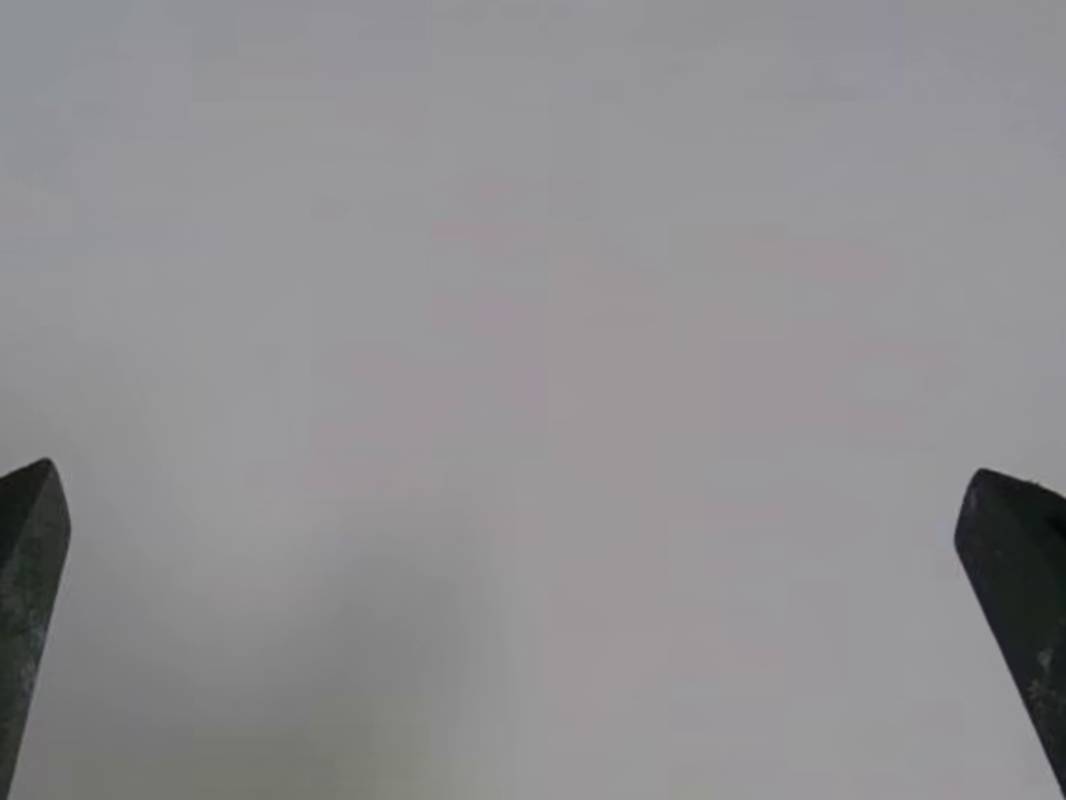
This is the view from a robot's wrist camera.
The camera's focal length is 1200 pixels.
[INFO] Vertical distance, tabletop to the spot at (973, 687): 0.0 cm
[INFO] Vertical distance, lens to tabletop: 27.8 cm
